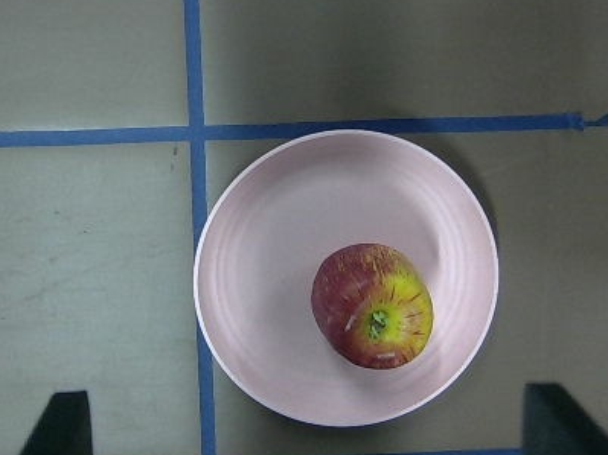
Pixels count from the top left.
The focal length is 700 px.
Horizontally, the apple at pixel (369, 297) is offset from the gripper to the right.
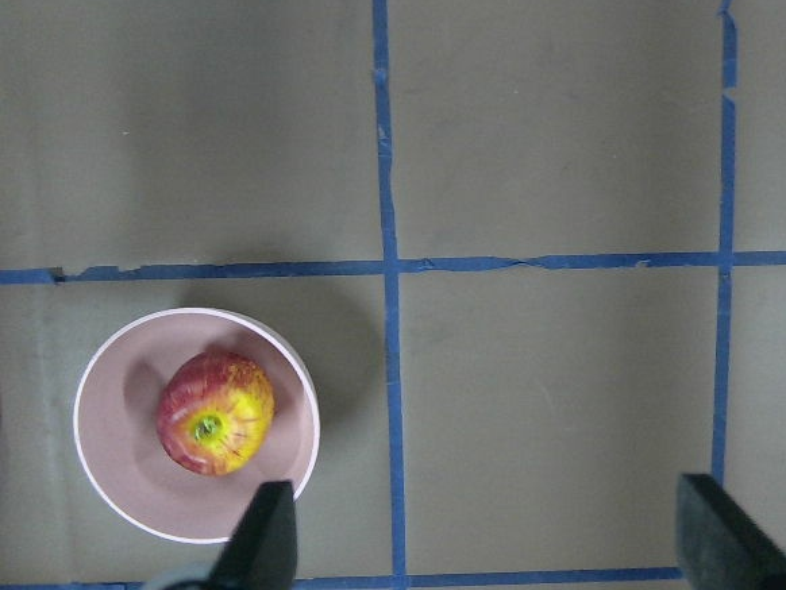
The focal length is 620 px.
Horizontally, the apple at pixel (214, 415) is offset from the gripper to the left.
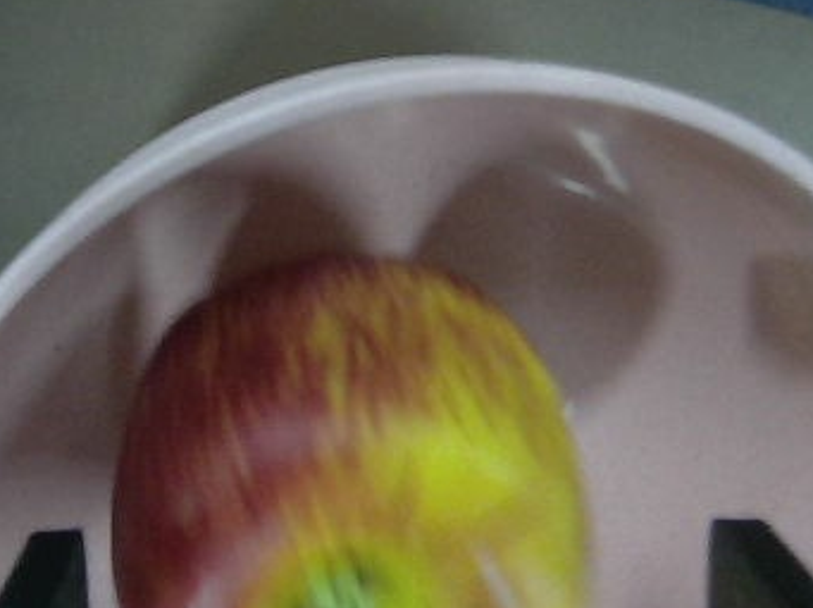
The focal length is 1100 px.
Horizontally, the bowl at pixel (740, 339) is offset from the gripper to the right.
